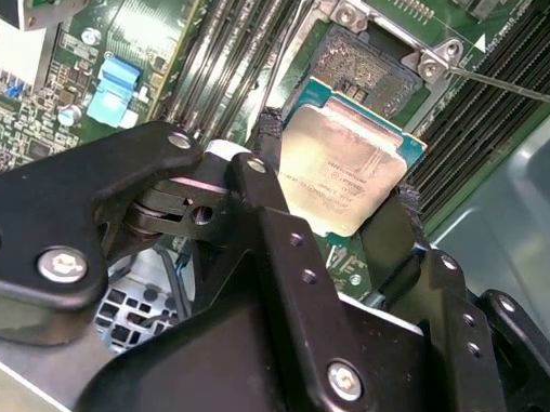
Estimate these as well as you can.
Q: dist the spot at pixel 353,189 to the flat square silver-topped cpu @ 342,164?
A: 0.011 metres.
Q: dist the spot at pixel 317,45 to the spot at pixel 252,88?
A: 0.037 metres.
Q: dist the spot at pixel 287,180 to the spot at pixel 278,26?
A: 0.087 metres.
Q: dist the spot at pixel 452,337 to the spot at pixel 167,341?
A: 0.055 metres.
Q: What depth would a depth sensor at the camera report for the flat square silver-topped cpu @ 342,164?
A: 0.141 metres.
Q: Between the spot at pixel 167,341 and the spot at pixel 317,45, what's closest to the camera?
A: The spot at pixel 167,341.
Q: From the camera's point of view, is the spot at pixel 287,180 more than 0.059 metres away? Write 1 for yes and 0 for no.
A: 1
